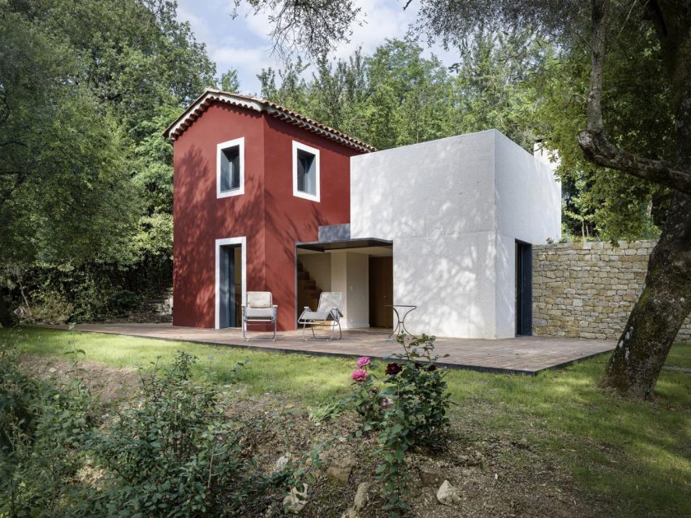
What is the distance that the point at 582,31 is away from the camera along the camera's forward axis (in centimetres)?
611

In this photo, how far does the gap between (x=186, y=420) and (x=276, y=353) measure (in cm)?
406

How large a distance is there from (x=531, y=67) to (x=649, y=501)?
20.6ft

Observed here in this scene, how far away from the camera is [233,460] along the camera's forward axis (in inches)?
121

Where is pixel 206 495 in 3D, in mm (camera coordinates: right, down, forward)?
(-827, 1403, 2830)

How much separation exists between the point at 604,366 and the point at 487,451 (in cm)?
400

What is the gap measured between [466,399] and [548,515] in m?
1.91

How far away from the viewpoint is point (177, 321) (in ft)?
43.2

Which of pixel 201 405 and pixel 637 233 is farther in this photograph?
pixel 637 233

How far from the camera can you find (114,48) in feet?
67.0

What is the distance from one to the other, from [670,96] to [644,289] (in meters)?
2.01

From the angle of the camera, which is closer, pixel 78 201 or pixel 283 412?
pixel 283 412

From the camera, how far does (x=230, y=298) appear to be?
40.5ft

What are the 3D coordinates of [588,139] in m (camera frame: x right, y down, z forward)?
(1.98, -0.98, 3.90)

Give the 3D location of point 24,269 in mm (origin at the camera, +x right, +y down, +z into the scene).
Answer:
(-9752, 312, 14483)

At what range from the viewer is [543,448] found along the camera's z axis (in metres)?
3.24

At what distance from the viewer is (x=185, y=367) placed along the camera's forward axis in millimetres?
4148

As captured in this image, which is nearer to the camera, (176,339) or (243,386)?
(243,386)

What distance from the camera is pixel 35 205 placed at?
34.0ft

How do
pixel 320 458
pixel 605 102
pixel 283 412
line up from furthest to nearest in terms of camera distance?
pixel 605 102 → pixel 283 412 → pixel 320 458

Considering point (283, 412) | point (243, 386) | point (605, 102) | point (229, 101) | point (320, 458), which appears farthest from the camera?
point (229, 101)

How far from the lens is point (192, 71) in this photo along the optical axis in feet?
72.8

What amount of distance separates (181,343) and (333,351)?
312cm
